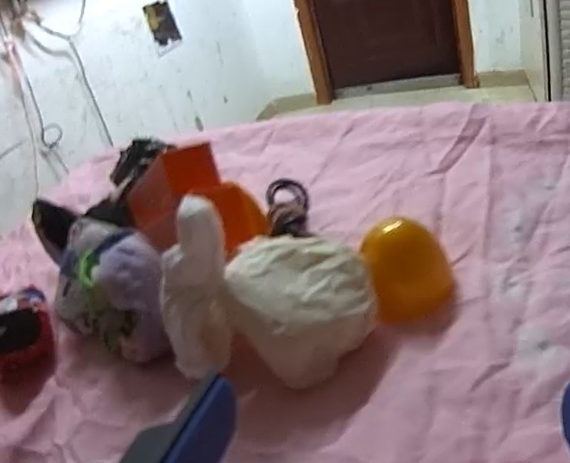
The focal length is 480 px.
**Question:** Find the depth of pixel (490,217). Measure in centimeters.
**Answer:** About 21.5 centimeters from the camera.

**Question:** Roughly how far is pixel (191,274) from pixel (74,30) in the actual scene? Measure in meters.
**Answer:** They're about 1.532 meters apart.

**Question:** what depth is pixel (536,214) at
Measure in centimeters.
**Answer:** Depth: 20.5 centimeters.

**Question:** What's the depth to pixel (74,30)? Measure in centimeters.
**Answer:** Depth: 136.8 centimeters.

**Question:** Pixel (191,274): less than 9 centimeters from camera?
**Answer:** no

